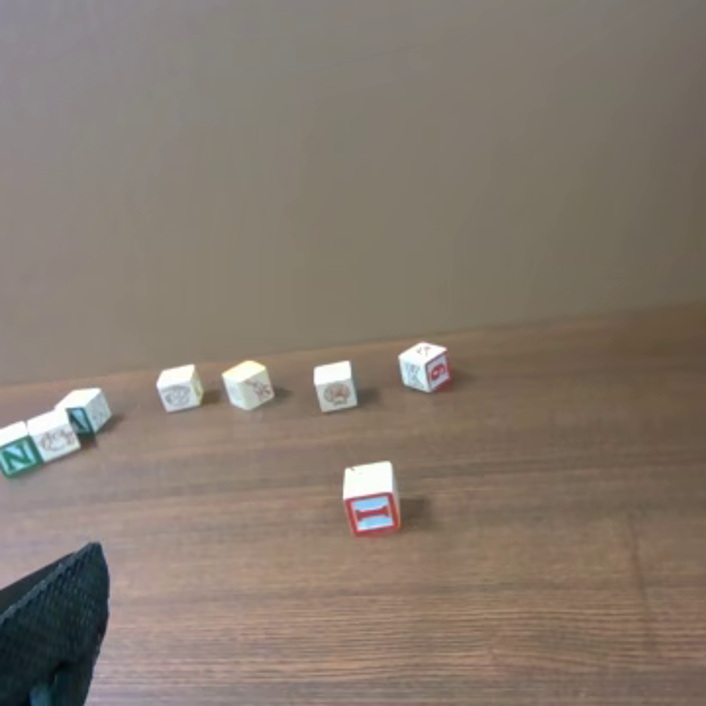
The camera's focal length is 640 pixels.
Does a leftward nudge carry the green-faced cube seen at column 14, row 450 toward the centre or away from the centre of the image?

away from the centre

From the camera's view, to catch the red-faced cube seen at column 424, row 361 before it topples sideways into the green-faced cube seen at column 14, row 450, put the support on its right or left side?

left

